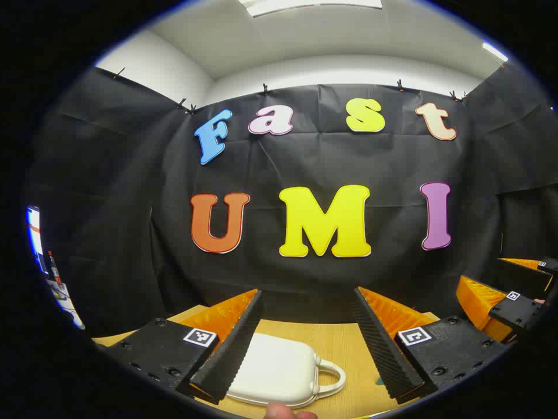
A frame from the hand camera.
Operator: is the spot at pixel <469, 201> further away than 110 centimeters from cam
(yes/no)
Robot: No.
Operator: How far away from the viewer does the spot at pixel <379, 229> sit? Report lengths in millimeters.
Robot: About 551 millimeters.
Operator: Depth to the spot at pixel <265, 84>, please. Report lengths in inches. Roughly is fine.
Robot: About 35 inches.
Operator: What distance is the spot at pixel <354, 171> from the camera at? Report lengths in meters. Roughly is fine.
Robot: About 0.61 meters.
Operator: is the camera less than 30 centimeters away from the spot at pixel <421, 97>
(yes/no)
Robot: No.
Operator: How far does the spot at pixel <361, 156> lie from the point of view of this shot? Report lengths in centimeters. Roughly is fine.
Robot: About 62 centimeters.
